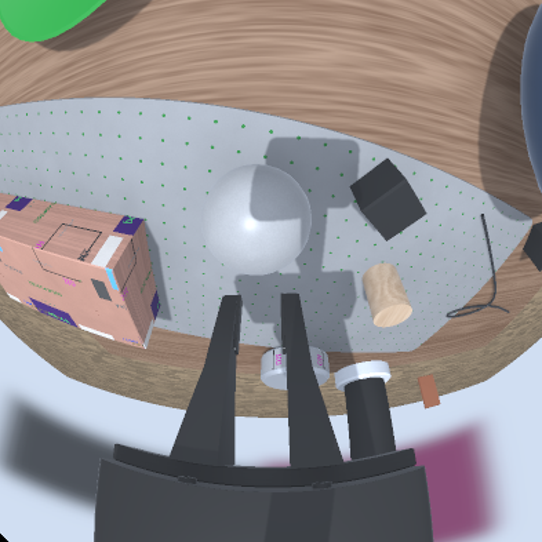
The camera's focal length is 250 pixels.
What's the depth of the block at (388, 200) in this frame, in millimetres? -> 115 mm.
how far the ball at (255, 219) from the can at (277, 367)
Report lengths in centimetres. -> 21.6 cm.
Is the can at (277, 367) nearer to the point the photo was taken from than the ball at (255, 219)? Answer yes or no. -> No.
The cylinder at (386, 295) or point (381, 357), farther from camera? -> Point (381, 357).
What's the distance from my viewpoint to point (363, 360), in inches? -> 13.5 in.
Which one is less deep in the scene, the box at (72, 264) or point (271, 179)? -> Point (271, 179).
